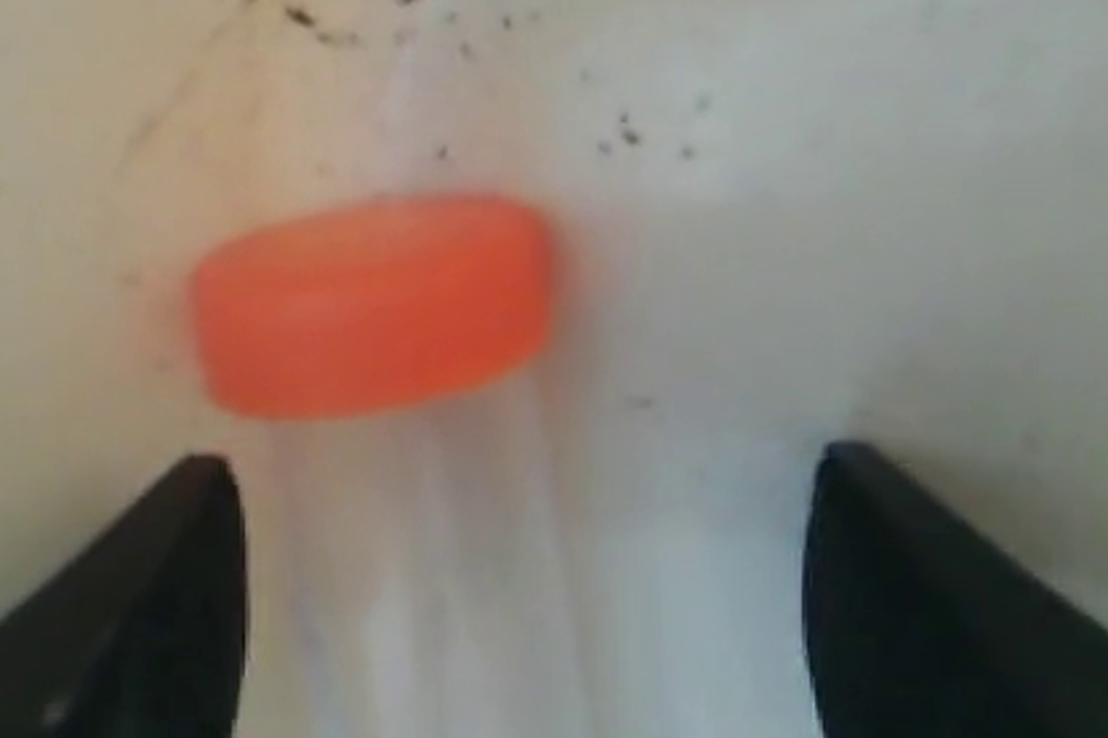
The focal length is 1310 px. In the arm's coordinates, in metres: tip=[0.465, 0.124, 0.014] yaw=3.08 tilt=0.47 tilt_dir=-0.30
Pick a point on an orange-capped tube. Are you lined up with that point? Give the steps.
Orange-capped tube: pixel (371, 305)
Where the gripper would land: (554, 510)
Gap right in the image: about -0.009 m
Gap up in the image: about 0.025 m
Image right, in the arm's axes = (cos(yaw), sin(yaw)) = (cos(3.08), sin(3.08)) = (-0.998, 0.062)
Image up, in the arm's axes = (-sin(yaw), cos(yaw)) = (-0.062, -0.998)
Move = gap right * image right + gap up * image up = -0.009 * (-0.998, 0.062) + 0.025 * (-0.062, -0.998) = (0.007, -0.026) m
Goal = tip + move = (0.465, 0.124) + (0.007, -0.026) = (0.472, 0.098) m
Length of the move = sqrt(0.007^2 + (-0.026)^2) = 0.027 m
Lined up (within 0.02 m)? 0.027 >= 0.02, so no
